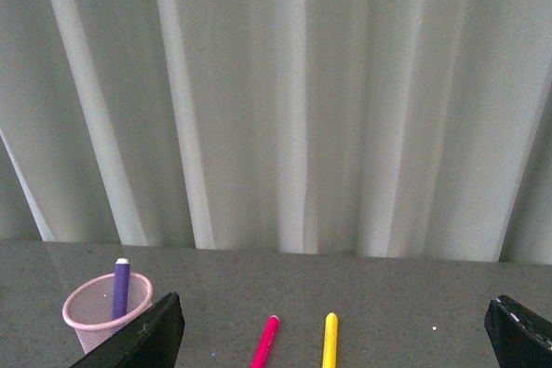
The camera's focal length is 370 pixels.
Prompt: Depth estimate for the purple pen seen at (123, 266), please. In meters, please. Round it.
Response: ~0.38 m

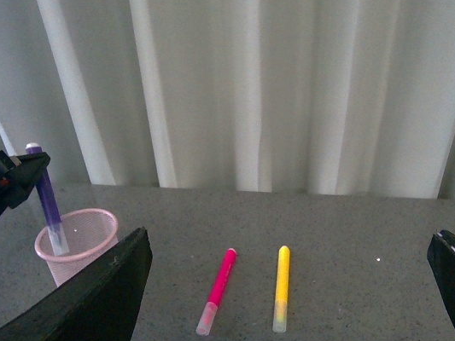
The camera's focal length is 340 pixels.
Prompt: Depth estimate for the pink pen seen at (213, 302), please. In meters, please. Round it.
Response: ~0.41 m

